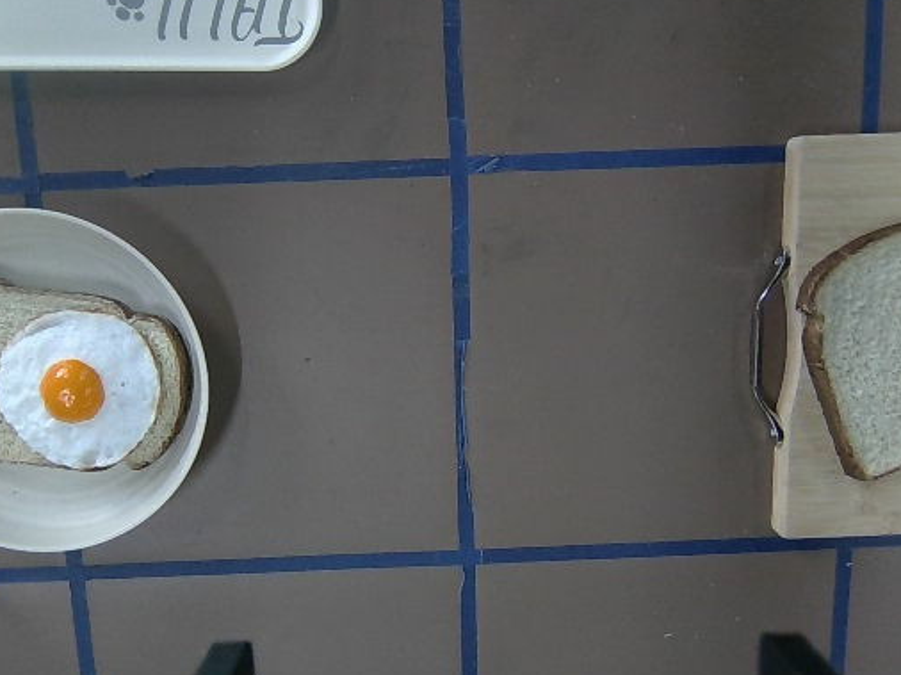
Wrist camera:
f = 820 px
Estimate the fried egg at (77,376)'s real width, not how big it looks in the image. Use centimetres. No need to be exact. Maybe 9 cm.
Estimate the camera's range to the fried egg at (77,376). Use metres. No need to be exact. 0.46 m, roughly.
